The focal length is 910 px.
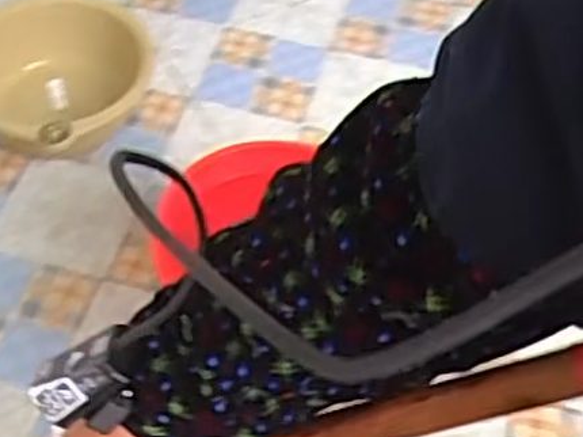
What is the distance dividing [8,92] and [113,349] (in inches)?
49.53

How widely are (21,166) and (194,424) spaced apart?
117.8 cm

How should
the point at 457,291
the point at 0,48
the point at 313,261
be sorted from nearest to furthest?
the point at 457,291 → the point at 313,261 → the point at 0,48

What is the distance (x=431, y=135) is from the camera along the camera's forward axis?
1.033 ft

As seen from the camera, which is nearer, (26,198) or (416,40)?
(26,198)

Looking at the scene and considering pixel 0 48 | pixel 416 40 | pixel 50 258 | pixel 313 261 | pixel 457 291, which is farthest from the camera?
pixel 416 40

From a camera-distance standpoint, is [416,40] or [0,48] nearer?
[0,48]

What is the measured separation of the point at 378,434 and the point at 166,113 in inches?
49.10

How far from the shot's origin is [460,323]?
0.624ft

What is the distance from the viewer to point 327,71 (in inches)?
67.18

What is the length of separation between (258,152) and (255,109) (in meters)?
0.425

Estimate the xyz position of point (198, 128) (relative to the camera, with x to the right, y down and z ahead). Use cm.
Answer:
(-16.4, -15.9, 160.0)

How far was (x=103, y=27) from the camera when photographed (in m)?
1.636

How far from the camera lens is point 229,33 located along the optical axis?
1.753 metres

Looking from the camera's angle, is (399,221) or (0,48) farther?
(0,48)

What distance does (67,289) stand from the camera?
138.8cm

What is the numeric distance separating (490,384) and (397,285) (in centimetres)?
8.3

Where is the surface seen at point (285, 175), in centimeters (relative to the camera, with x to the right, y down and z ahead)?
(-0.3, -1.9, 41.1)

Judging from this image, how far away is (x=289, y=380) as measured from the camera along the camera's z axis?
0.415 meters

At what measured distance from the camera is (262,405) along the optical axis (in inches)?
17.18

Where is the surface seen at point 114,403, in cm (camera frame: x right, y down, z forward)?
(-9.2, 9.6, 46.6)

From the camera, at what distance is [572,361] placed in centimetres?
37.6

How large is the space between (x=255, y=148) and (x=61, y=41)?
59.5 cm
